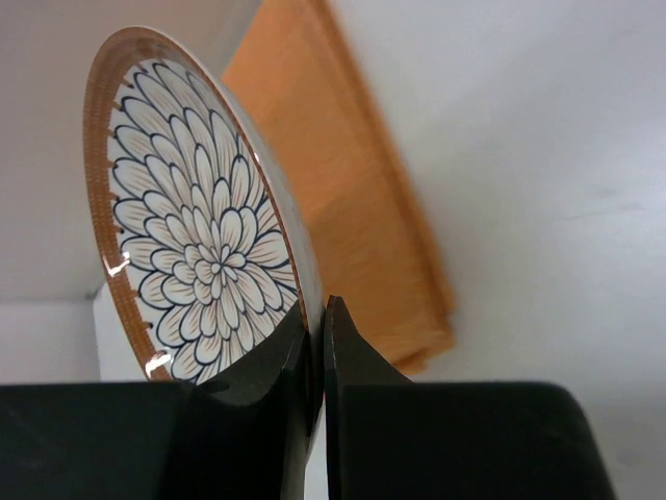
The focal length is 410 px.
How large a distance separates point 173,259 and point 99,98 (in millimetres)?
89

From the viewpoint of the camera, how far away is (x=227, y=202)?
185 mm

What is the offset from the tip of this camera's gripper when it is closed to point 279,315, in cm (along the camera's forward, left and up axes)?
(2.9, 1.9, -0.8)

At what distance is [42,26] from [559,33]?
1.451ft

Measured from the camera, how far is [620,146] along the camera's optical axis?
199mm

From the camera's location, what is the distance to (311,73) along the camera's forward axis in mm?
347

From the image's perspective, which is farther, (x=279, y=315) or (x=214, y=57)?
(x=214, y=57)

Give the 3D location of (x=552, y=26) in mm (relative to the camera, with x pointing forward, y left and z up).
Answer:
(224, -119, 124)

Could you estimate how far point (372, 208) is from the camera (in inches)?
11.60

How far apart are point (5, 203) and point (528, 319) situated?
70.4cm

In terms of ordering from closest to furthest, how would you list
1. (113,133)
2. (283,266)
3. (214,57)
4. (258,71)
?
(283,266), (113,133), (258,71), (214,57)

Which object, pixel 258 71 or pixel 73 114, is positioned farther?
pixel 73 114

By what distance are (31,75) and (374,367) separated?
518mm

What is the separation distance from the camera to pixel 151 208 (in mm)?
225

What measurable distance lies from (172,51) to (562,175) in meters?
0.20

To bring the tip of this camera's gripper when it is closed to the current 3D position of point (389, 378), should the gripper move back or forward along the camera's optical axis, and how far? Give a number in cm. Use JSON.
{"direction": "back", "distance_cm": 7.1}

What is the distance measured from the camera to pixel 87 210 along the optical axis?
26.36 inches

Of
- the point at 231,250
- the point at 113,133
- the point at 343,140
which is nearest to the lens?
the point at 231,250

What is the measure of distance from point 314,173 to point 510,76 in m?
0.16

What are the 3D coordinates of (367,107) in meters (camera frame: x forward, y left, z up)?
(0.295, -0.024, 0.104)

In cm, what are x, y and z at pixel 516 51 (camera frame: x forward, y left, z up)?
(23.7, -10.6, 11.7)

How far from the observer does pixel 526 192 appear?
0.758 feet

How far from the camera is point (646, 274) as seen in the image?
191mm

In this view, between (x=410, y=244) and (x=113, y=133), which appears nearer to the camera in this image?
(x=113, y=133)

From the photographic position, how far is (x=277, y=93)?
1.264 feet

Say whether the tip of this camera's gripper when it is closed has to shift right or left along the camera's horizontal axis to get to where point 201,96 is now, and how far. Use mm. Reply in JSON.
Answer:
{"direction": "left", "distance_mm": 50}

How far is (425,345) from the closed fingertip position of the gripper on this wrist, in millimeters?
116
